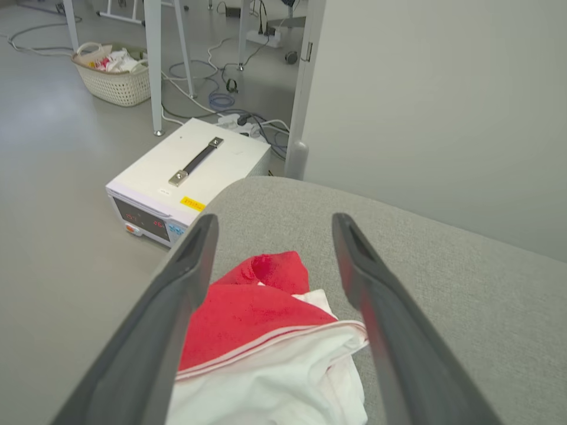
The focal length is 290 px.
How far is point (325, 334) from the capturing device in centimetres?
18.1

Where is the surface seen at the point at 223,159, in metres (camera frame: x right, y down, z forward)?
(-0.149, -0.133, 0.700)

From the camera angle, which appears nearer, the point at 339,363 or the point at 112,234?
the point at 339,363

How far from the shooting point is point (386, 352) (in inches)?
2.54

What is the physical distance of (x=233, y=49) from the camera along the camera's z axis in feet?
5.098

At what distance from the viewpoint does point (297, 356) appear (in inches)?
6.29

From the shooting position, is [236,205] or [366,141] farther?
[366,141]

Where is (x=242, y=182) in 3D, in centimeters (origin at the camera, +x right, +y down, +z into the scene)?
(-6.2, -4.6, 42.6)

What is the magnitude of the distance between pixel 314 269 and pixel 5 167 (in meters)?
1.078

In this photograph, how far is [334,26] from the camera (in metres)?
0.462

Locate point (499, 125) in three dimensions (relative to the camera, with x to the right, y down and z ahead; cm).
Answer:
(33.9, -13.7, 46.0)

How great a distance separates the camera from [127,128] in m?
1.008

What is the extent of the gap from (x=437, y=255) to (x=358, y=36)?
357 mm

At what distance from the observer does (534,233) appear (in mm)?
558

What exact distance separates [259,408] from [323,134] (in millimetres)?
544

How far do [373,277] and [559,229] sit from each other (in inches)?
25.83

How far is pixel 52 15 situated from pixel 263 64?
145.6 cm

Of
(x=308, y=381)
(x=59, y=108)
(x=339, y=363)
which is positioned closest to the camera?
(x=308, y=381)

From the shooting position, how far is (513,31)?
375mm

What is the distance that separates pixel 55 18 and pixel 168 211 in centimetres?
198.3

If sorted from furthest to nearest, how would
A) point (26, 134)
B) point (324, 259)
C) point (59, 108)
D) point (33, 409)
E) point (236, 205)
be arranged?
point (59, 108) > point (26, 134) > point (33, 409) > point (236, 205) > point (324, 259)

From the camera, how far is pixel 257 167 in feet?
2.362
